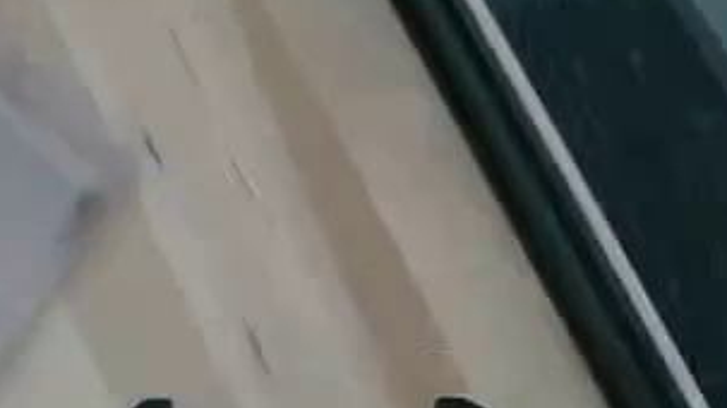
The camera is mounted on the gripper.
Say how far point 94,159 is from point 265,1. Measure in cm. I get 10.5 centimeters.
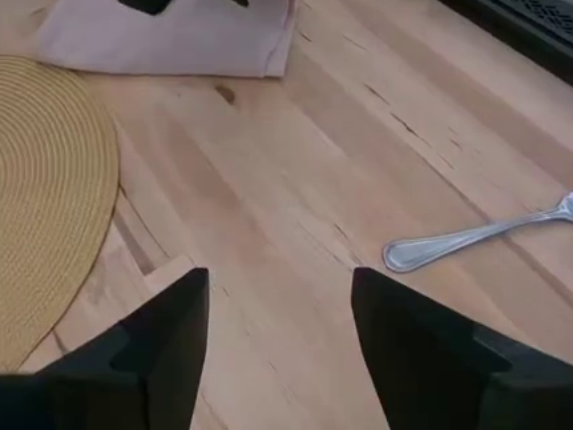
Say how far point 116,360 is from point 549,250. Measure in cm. I get 30.9 centimeters.
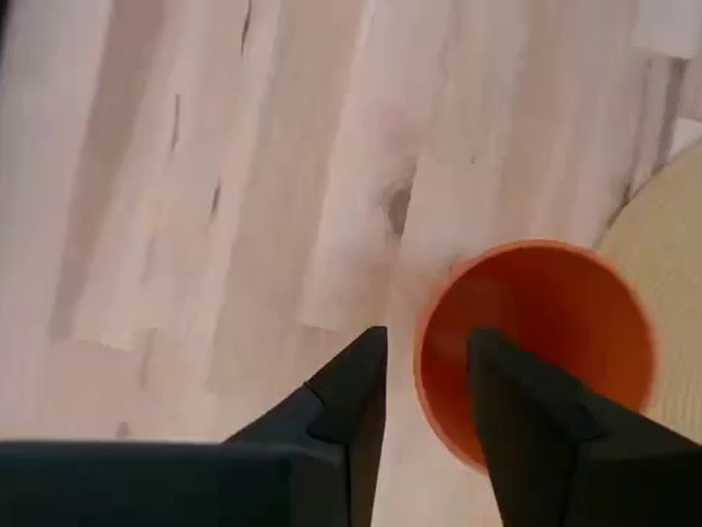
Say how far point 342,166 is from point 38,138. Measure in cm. I get 16.2 centimeters.
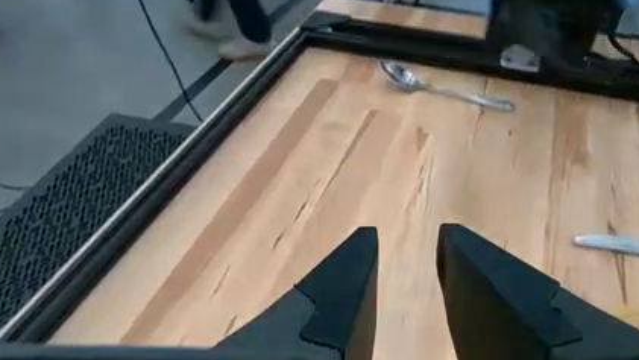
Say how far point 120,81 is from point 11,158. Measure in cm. I get 55.9 centimeters.
